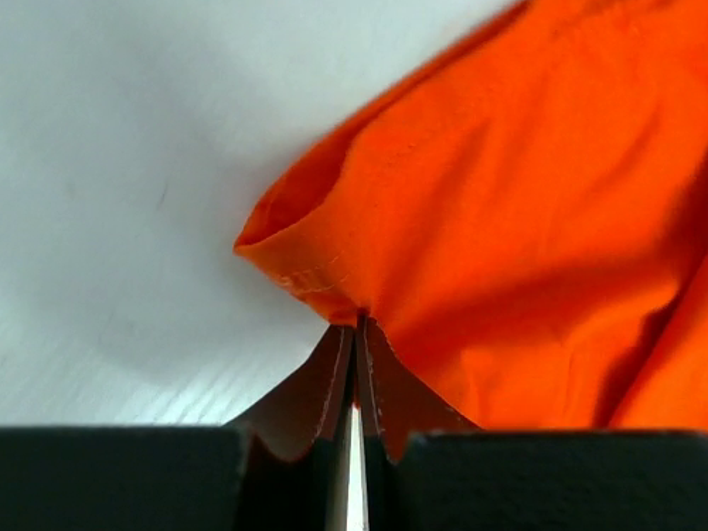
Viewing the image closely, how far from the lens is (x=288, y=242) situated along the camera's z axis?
5.45 inches

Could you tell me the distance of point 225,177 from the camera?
0.139 metres

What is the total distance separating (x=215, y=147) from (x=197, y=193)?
1.2cm

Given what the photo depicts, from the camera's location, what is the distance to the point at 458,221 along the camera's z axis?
0.155 m

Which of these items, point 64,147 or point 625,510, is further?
point 64,147

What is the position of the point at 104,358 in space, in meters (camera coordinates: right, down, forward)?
(-0.064, 0.024, 0.141)

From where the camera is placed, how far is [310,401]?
0.089 m

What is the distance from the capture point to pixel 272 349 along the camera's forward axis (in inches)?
6.11

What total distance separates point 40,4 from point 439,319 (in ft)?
0.407

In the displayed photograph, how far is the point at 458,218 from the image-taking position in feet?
0.508

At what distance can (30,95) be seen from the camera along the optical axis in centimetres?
12.1

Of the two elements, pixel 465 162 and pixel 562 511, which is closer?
pixel 562 511

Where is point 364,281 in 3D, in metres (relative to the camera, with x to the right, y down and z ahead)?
(0.003, 0.004, 0.149)

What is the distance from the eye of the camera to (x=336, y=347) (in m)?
0.118

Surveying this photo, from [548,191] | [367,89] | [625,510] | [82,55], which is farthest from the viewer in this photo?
[548,191]

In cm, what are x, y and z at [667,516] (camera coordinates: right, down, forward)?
(1.7, 1.4, 3.0)

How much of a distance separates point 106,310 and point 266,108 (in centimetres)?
6.4

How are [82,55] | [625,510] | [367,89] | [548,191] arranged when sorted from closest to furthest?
[625,510] < [82,55] < [367,89] < [548,191]

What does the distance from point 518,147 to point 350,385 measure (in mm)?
91

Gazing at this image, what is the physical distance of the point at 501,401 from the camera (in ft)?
0.564

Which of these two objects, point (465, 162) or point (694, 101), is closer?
point (465, 162)

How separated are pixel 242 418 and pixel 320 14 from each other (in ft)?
0.325
